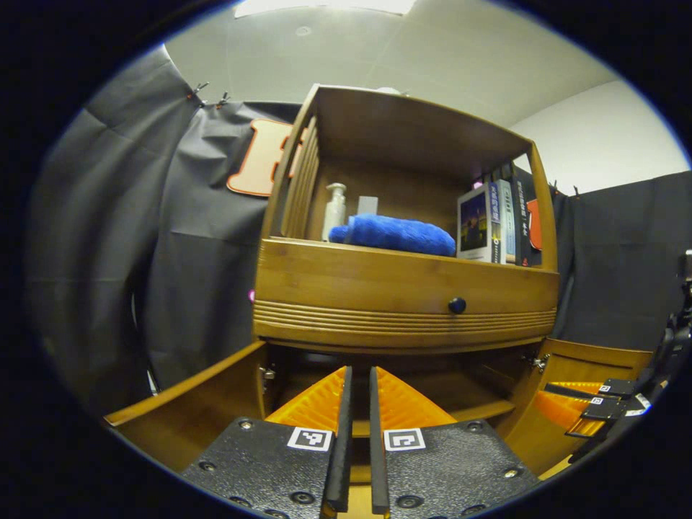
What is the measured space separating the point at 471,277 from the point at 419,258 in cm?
6.1

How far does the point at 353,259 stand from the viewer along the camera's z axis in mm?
206

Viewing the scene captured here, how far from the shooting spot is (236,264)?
0.483m

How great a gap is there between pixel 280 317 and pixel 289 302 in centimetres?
1.9

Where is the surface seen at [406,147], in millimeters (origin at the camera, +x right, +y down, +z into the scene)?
(137, -301, 469)

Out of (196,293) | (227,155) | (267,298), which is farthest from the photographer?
(227,155)

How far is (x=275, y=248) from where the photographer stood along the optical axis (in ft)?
0.675

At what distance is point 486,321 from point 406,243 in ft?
0.429

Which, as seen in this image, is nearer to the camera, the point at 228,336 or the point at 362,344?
the point at 362,344

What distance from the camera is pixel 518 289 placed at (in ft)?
0.675

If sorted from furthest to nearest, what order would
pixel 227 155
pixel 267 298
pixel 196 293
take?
1. pixel 227 155
2. pixel 196 293
3. pixel 267 298

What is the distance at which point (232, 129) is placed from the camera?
1.729 feet

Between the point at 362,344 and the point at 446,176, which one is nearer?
the point at 362,344

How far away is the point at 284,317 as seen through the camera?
202mm

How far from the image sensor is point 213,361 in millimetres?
423

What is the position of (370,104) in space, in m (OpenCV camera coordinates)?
(0.038, -0.333, 0.340)

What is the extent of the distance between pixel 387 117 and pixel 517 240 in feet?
1.191

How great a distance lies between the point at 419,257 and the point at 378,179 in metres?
0.407

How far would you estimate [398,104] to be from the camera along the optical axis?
0.334 m

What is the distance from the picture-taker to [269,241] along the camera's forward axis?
0.207 metres

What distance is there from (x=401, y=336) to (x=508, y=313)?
131 millimetres

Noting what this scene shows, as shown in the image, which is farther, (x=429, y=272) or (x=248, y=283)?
(x=248, y=283)

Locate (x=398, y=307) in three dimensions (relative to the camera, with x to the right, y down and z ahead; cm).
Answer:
(4.8, 5.0, 20.4)
